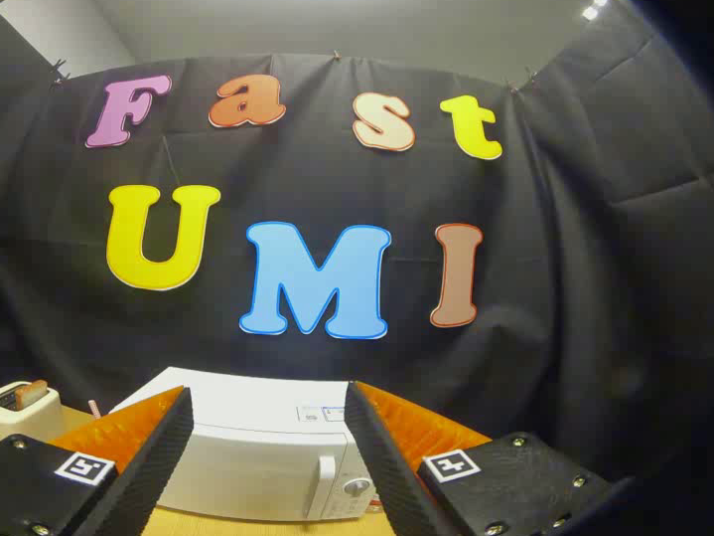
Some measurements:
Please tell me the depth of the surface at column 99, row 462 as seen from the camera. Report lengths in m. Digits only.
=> 0.054
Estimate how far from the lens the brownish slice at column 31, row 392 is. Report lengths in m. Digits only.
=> 0.324
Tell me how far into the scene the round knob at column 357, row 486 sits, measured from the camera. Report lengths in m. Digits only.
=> 0.368
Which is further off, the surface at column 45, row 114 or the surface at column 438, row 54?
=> surface at column 438, row 54
